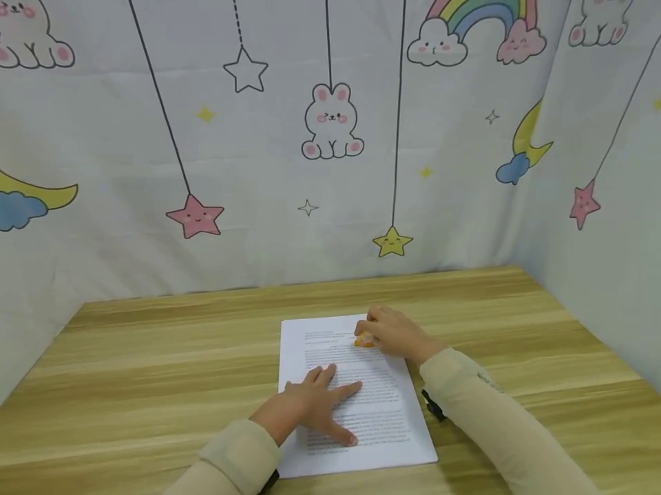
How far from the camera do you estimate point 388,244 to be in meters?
0.76

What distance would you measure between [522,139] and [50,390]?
0.96 metres

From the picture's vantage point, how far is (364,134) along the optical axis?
2.038 ft

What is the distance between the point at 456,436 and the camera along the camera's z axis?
1.515ft

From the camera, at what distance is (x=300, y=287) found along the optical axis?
0.78 meters

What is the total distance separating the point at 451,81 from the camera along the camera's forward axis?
583 mm

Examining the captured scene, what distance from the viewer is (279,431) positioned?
0.37m

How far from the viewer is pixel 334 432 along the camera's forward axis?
0.44 m

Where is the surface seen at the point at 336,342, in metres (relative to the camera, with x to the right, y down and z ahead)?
(0.012, 0.193, 0.617)

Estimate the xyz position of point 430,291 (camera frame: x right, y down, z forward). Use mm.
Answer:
(221, 109, 740)

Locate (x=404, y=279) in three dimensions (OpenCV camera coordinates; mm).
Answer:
(174, 85, 792)

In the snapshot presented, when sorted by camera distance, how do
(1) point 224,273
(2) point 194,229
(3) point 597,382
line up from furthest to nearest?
1. (1) point 224,273
2. (2) point 194,229
3. (3) point 597,382

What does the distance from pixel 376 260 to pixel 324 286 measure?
0.14 m

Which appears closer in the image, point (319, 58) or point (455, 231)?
point (319, 58)

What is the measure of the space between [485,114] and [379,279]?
0.43 m

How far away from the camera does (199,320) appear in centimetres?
69.1

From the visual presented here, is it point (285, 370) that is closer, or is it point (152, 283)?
point (285, 370)

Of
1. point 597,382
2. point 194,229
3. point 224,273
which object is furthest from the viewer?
point 224,273

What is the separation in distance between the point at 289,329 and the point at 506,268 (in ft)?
1.83

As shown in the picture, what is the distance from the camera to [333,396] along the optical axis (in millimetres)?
474

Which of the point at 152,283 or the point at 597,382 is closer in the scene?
the point at 597,382

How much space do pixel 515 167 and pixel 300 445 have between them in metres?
0.68

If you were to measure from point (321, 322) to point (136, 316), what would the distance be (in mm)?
393
